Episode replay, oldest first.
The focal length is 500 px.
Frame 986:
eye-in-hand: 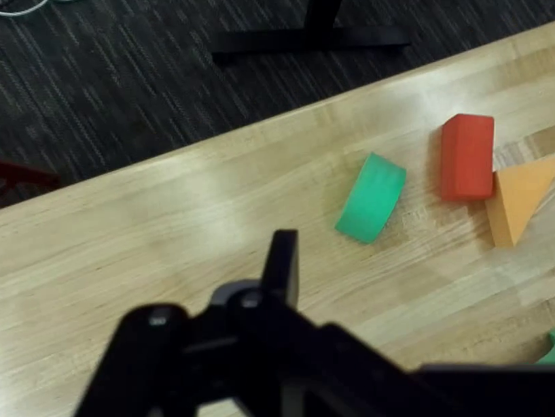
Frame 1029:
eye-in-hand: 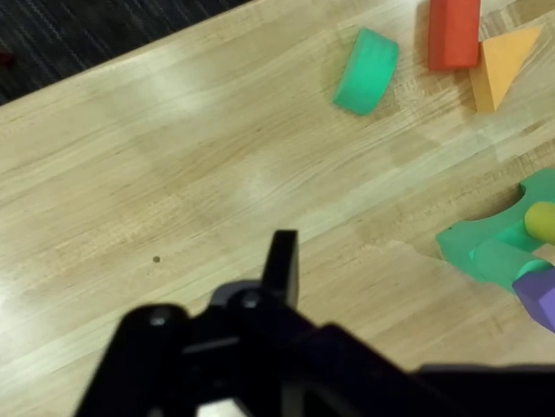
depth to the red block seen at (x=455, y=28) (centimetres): 47.9
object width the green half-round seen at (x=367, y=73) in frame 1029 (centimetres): 4.3
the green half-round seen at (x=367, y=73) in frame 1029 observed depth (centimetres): 46.5
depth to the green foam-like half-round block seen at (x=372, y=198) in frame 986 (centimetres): 43.6
